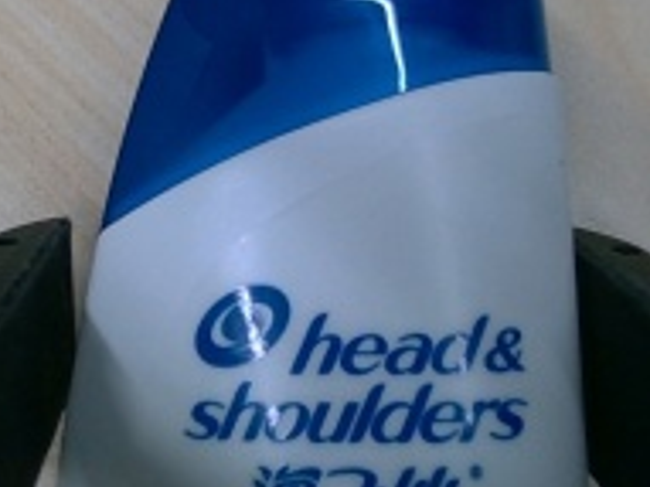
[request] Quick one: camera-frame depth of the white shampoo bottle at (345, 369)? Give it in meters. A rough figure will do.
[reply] 0.07 meters
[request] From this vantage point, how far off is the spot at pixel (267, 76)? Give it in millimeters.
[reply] 77 millimeters
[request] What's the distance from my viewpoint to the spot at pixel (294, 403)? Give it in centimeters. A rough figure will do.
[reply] 7 centimeters
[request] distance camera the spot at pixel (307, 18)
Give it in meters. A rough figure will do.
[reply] 0.08 meters
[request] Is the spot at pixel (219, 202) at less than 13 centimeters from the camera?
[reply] yes
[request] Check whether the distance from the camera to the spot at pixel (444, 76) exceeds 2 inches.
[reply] yes
